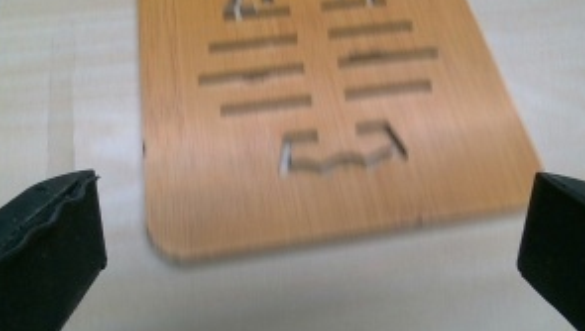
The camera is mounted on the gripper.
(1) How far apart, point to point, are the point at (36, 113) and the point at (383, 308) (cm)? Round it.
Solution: approx. 14 cm
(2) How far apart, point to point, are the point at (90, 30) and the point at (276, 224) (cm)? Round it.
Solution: approx. 12 cm
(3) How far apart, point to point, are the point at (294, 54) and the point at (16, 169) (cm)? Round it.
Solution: approx. 11 cm
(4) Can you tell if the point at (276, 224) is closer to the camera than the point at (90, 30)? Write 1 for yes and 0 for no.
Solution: 1
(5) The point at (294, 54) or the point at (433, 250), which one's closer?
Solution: the point at (433, 250)
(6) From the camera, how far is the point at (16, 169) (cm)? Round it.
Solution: approx. 15 cm
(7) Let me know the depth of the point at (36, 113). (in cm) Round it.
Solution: approx. 16 cm
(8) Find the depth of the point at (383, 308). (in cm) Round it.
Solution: approx. 14 cm
